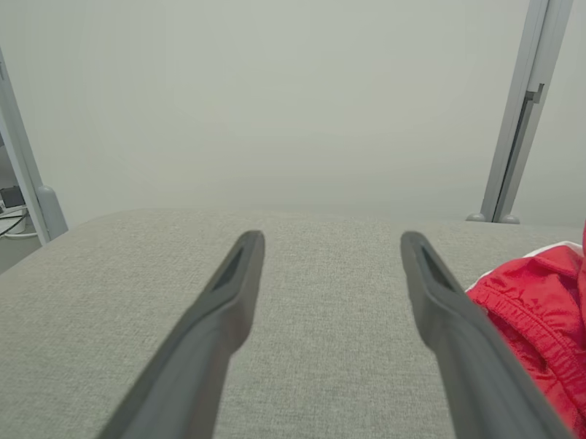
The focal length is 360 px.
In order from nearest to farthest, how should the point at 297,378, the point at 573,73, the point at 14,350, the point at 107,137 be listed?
1. the point at 297,378
2. the point at 14,350
3. the point at 573,73
4. the point at 107,137

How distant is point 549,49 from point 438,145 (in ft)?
0.80

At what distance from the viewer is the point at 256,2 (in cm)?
62.7

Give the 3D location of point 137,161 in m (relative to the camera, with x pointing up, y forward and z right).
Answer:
(0.127, 0.837, -0.340)

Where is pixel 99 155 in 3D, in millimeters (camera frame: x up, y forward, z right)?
(143, 852, -427)

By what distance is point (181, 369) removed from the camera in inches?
2.58

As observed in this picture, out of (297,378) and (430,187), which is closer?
(297,378)

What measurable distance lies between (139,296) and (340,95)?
1.657 feet

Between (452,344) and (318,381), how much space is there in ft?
0.60

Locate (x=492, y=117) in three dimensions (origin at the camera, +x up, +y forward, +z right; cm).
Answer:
(19.1, 62.0, 37.0)

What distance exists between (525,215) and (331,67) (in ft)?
1.64

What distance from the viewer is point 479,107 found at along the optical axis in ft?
2.02

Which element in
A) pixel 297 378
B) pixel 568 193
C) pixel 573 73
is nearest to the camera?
pixel 297 378

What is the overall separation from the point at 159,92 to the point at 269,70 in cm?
23.3

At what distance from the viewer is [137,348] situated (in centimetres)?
27.1

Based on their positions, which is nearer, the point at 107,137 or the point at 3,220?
the point at 107,137

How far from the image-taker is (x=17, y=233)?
4.330 feet

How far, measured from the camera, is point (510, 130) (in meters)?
0.63

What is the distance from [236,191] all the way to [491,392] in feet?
2.57

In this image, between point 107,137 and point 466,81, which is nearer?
point 466,81

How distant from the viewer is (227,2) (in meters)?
0.64

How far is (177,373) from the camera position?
65mm

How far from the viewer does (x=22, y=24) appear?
74.2cm
